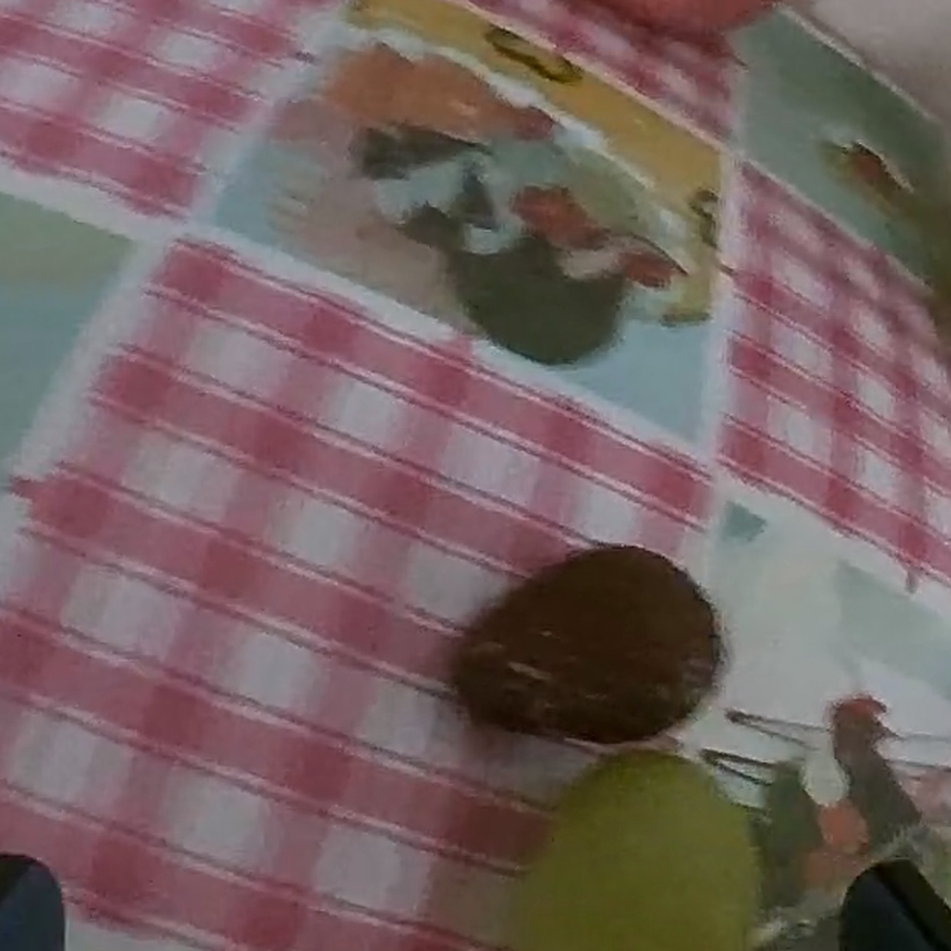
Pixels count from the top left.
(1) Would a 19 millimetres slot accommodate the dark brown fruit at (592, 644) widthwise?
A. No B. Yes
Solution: A.
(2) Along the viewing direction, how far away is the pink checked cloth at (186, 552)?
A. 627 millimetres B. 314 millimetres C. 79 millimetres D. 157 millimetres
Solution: D.
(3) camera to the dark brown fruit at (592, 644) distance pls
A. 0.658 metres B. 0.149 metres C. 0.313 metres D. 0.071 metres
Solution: B.
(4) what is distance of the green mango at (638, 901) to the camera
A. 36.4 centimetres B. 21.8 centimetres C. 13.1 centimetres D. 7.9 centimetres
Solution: C.
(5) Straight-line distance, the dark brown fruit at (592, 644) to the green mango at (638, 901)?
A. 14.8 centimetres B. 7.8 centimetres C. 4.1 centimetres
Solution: C.
